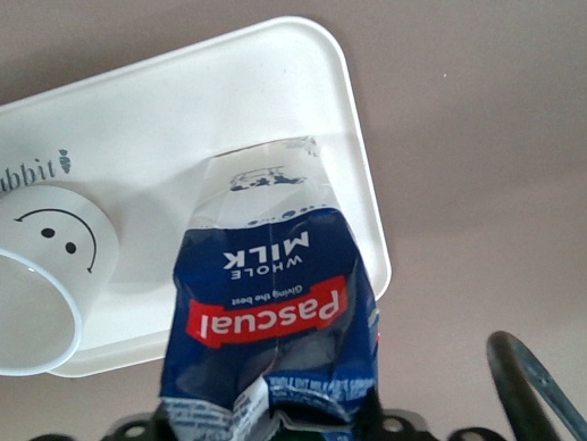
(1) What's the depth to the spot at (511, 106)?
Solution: 0.287 meters.
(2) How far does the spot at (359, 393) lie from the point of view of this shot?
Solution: 0.124 meters.
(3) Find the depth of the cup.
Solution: 0.286 meters.
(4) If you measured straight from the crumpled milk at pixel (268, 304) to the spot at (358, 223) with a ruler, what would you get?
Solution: 0.185 meters.
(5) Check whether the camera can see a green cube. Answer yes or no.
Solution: No.
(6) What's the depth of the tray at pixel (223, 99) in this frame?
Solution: 0.274 meters.
